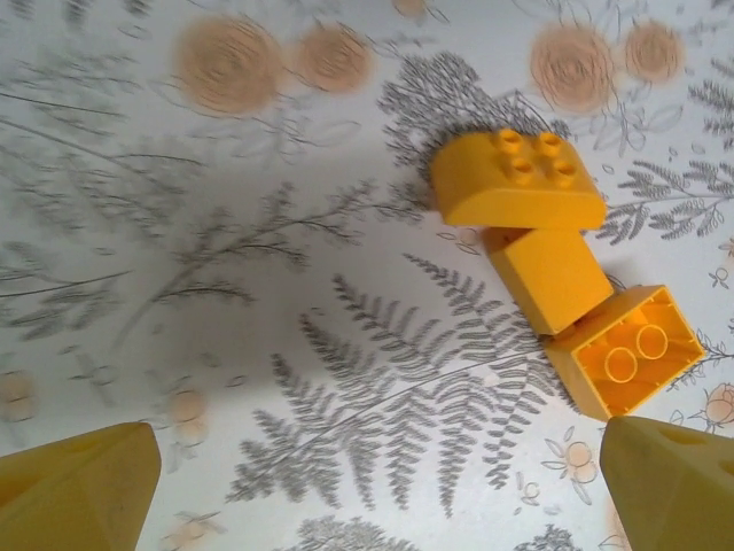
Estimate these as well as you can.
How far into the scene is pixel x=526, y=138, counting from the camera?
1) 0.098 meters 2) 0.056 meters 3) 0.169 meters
3)
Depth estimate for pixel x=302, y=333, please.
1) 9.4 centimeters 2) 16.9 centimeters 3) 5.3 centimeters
2)
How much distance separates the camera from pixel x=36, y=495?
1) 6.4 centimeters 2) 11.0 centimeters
1)
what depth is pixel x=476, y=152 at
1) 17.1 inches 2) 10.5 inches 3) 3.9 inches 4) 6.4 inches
4)
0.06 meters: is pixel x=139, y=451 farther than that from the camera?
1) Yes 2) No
1)
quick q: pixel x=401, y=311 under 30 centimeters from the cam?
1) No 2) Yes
2)
